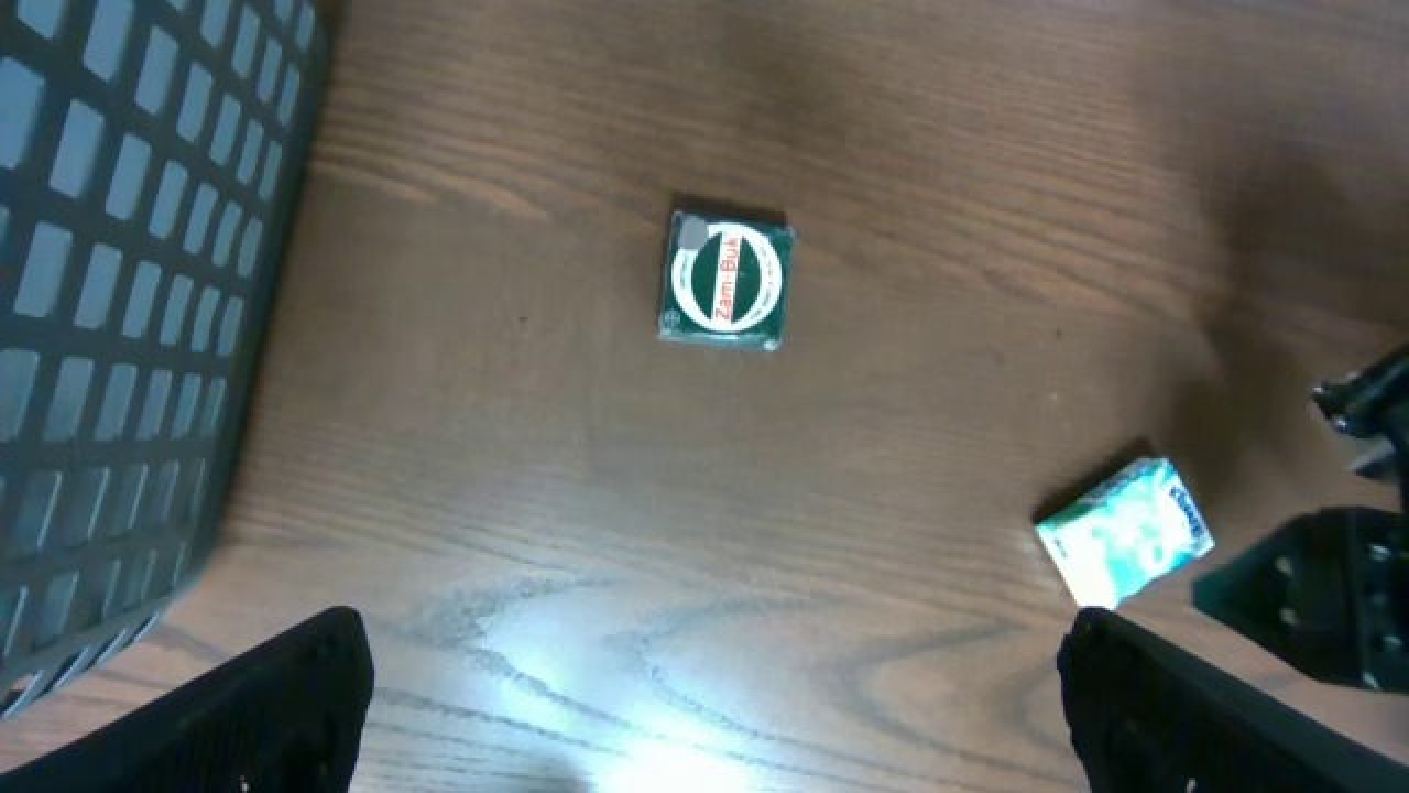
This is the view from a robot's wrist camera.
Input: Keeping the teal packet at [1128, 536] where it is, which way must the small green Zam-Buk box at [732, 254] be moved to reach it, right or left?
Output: right
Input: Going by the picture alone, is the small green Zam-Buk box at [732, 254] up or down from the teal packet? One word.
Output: up
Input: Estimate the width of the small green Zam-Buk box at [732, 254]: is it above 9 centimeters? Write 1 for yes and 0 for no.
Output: 0
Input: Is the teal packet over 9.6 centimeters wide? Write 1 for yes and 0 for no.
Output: 0
